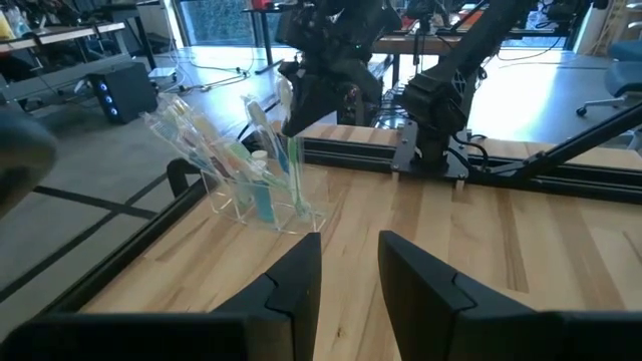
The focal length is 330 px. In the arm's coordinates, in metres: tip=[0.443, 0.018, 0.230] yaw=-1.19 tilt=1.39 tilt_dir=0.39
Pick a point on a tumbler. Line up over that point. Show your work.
Tumbler: pixel (267, 196)
Going straight down, the gripper lands: below the picture
Offset right in the picture ≈ -0.098 m
Offset up in the picture ≈ 0.301 m
Picture right, in the arm's axes = (cos(yaw), sin(yaw)) = (cos(-1.19), sin(-1.19)) = (0.372, -0.928)
Picture up, in the arm's axes = (-sin(yaw), cos(yaw)) = (0.928, 0.372)
Move = offset right × picture right + offset up × picture up = -0.098 × (0.372, -0.928) + 0.301 × (0.928, 0.372) = (0.243, 0.203) m
New position = tip + move = (0.443, 0.018) + (0.243, 0.203) = (0.686, 0.221) m
Distance to move = √(0.243² + 0.203²) = 0.317 m
Lined up before moving (within 0.02 m)? 0.317 ≥ 0.02, so no
